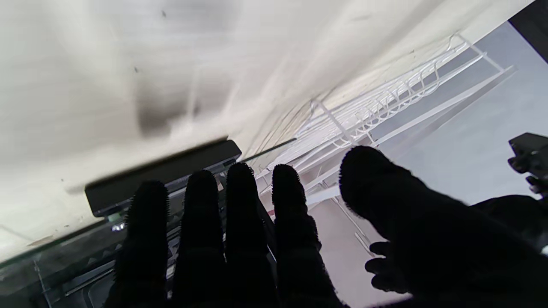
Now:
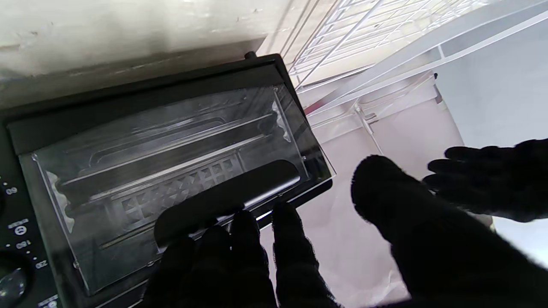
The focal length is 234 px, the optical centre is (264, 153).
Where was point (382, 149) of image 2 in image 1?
[351, 216]
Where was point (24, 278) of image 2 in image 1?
out of view
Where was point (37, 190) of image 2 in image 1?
out of view
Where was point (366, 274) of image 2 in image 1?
out of view
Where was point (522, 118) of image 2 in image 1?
[456, 169]
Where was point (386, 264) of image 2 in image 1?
out of view
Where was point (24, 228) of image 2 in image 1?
out of view
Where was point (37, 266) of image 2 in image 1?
out of view
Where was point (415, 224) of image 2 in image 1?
on the gripper
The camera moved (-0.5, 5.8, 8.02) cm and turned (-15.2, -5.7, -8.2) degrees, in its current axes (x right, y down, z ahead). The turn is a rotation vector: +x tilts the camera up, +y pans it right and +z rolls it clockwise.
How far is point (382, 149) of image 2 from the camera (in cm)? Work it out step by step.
Same point in image 1: (351, 216)
Lens distortion: small
With the camera's turn undone = (351, 216) rotated by (15.2, 5.7, 8.2) degrees = (369, 167)
Disparity in y = 167 − 149 = 18 px
Pixels from centre = 167 − 153 = 14 px
Depth = (focal length × move down − pixels from centre × move ahead) / disparity = (234 × 5.8 − 14 × 8.02) / 18 = (1357.2 − 112.28) / 18 = 1244.92 / 18 = 69.2 cm
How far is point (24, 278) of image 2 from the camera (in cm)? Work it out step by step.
Same point in image 1: out of view, so can't triangulate
Depth by eye ≈ 15.2 cm
